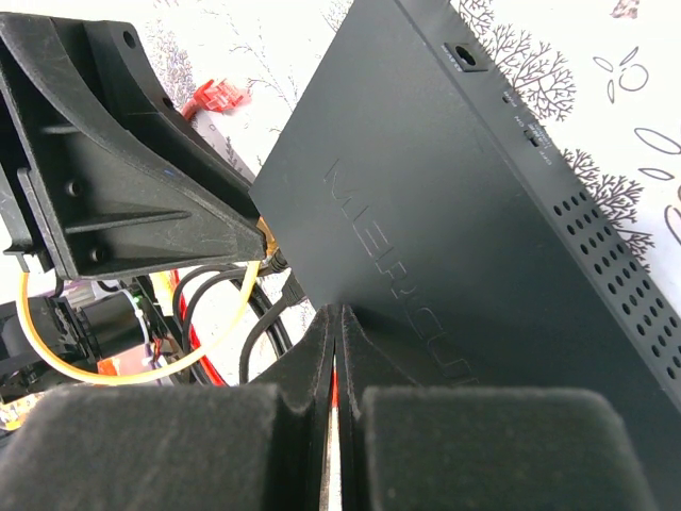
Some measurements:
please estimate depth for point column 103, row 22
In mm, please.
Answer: The depth is 179mm.
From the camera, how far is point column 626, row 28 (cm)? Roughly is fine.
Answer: It's 9cm away.
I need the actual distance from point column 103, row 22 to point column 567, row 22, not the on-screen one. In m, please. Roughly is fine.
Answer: I get 0.18m.
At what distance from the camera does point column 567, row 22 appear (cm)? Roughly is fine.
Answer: I'd estimate 10cm.
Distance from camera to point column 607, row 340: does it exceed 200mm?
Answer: no
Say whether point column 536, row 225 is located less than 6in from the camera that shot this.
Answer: yes
